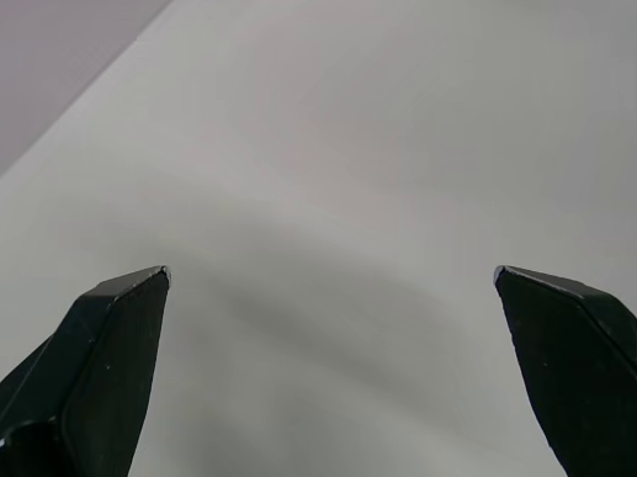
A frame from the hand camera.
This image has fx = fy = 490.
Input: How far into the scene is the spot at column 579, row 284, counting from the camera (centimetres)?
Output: 8.5 cm or so.
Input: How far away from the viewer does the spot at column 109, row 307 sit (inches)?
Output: Close to 2.8 in.
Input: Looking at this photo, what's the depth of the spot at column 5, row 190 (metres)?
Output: The camera is 0.274 m from the spot at column 5, row 190.
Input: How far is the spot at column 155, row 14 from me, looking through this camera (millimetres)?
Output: It's about 332 mm away.
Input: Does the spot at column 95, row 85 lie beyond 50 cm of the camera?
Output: No.
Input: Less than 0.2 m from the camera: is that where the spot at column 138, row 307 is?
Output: Yes.
